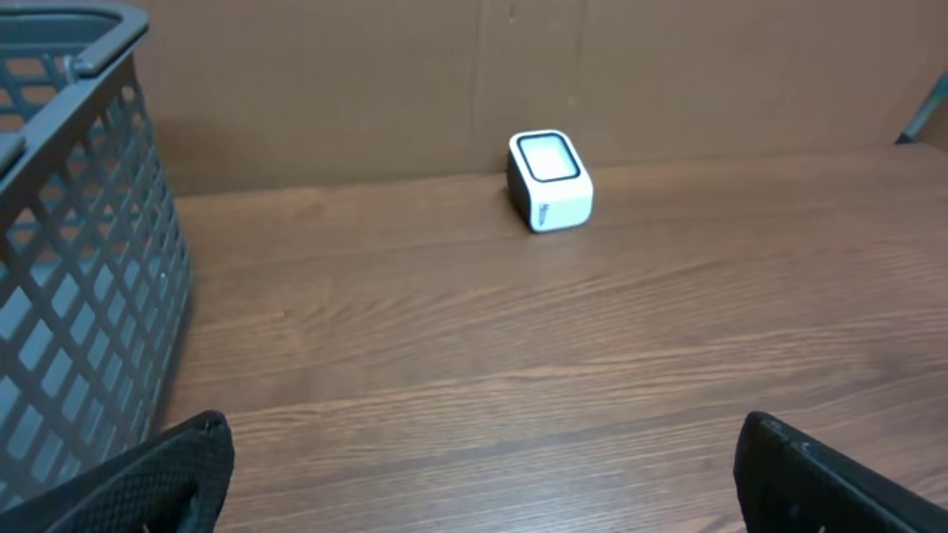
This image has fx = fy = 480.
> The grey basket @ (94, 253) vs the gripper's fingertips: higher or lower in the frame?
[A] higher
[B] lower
[A] higher
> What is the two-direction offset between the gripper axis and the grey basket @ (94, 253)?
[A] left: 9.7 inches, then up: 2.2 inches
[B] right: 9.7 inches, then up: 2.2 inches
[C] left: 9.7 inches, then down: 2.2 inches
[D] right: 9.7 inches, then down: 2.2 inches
[C] left: 9.7 inches, then down: 2.2 inches
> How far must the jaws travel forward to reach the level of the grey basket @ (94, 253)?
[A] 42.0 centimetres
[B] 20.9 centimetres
[B] 20.9 centimetres
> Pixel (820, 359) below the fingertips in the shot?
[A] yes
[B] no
[B] no
